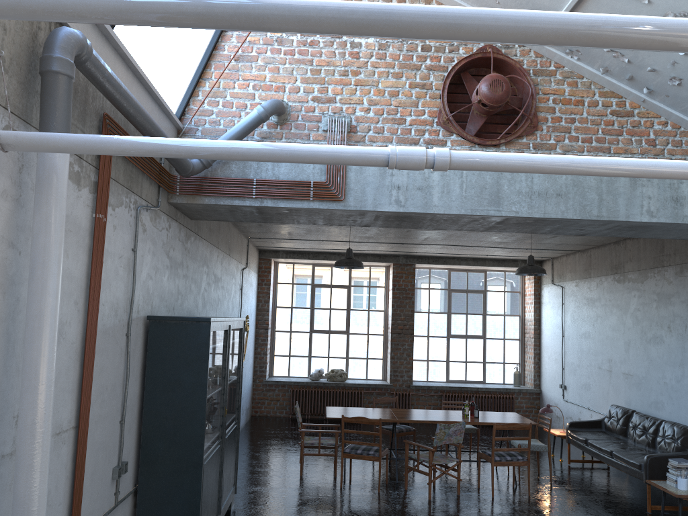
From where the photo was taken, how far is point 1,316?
117 inches

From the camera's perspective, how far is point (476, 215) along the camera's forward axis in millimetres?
6074

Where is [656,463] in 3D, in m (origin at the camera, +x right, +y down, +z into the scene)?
(4.00, 2.63, 7.62)

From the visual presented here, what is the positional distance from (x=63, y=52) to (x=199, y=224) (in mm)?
4509

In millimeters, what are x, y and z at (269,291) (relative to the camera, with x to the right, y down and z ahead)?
(-1788, 810, 14217)

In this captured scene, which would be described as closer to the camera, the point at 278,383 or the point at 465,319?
the point at 278,383

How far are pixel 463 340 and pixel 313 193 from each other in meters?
10.0

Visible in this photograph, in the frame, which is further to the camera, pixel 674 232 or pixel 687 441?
pixel 687 441

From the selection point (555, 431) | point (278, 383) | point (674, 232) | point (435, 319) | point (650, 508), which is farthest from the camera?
point (435, 319)

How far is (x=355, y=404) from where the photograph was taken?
45.3 feet

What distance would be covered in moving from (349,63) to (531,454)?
26.1 ft

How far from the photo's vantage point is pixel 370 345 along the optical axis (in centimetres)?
1494

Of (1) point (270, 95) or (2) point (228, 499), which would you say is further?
(2) point (228, 499)

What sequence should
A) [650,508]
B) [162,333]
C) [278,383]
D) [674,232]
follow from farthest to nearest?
[278,383] > [650,508] > [674,232] > [162,333]

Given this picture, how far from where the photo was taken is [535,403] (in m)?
14.2

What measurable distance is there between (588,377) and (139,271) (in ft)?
31.1

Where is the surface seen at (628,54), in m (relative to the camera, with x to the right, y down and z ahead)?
(2.72, -1.95, 5.69)

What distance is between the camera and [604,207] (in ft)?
20.0

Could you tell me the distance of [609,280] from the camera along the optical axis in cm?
1095

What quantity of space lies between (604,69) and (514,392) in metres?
9.68

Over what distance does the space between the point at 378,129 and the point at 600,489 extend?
6250mm

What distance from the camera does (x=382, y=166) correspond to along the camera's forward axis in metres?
2.83

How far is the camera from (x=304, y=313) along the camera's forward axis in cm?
1496
